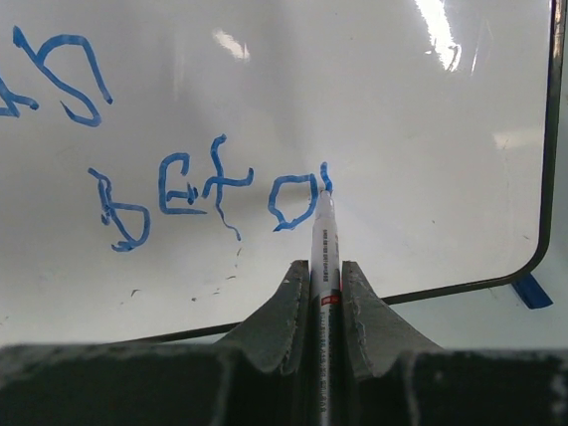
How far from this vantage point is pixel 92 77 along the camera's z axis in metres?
0.195

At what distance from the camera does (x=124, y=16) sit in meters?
0.183

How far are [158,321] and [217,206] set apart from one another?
0.090m

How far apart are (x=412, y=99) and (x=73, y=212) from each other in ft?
0.581

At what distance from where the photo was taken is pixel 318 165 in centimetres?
20.8

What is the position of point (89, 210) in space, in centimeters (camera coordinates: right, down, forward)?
(-9.8, -0.1, 22.9)

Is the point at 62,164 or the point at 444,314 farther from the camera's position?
the point at 444,314

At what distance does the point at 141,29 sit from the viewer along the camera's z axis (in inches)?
7.26

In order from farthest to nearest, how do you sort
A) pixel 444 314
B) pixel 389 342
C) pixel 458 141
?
pixel 444 314 > pixel 458 141 > pixel 389 342

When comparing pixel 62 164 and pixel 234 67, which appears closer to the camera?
pixel 234 67

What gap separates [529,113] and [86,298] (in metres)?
0.256

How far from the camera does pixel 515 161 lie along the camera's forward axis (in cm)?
20.0

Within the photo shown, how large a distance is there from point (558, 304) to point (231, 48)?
255 mm

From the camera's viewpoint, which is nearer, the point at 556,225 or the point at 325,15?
the point at 325,15

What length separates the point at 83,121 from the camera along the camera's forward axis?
0.205 meters

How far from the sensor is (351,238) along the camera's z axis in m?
0.228

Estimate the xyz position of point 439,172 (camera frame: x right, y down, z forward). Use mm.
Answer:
(77, -20, 206)

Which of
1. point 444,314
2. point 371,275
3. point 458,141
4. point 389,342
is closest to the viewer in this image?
point 389,342

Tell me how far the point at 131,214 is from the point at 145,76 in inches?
2.83

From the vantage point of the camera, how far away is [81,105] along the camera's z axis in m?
0.201

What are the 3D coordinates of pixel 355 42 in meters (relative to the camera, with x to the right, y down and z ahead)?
(0.031, -0.073, 0.180)

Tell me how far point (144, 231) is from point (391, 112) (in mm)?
140

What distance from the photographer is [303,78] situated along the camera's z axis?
189mm
